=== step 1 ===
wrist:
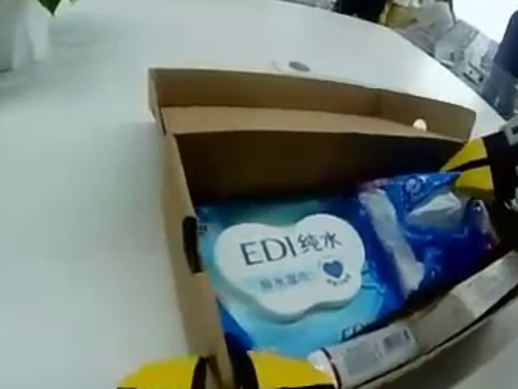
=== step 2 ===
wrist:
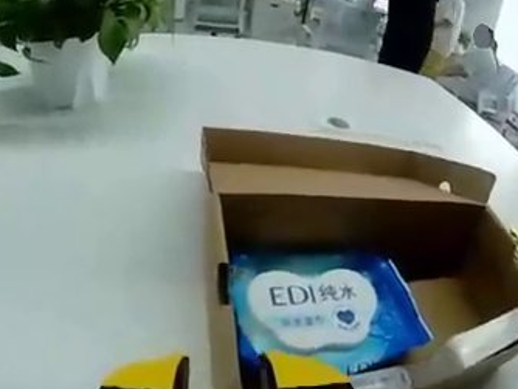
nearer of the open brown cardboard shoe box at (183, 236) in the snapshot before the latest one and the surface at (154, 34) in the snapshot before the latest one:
open brown cardboard shoe box at (183, 236) in the snapshot before the latest one
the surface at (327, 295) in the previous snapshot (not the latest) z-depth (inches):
7.8
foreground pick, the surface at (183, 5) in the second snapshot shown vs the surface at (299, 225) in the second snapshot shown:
surface at (299, 225) in the second snapshot shown
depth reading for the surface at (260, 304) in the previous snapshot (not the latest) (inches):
7.3
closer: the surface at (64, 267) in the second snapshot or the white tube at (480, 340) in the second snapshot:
white tube at (480, 340) in the second snapshot
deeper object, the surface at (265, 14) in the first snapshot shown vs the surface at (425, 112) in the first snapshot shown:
surface at (265, 14) in the first snapshot shown
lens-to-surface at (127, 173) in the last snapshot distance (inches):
14.6
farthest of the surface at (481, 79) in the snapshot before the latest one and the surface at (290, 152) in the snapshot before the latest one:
surface at (481, 79) in the snapshot before the latest one
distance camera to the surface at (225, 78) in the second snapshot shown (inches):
26.3
